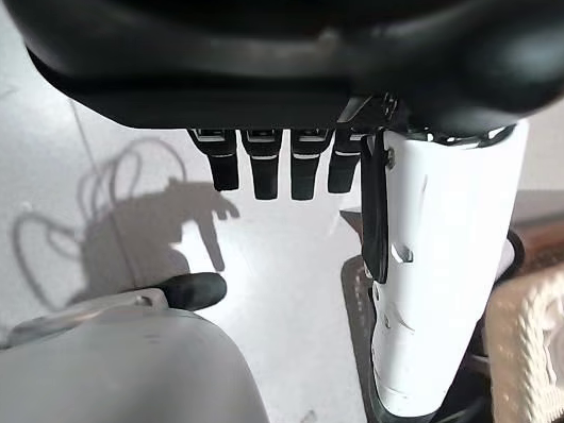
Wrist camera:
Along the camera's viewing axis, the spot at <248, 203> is 65.6 cm out.
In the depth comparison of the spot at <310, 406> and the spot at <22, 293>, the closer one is the spot at <22, 293>.
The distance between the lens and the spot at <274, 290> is 65.6 cm.
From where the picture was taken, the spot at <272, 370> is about 64.3 cm away.
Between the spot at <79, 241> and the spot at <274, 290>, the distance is 34.3 cm.
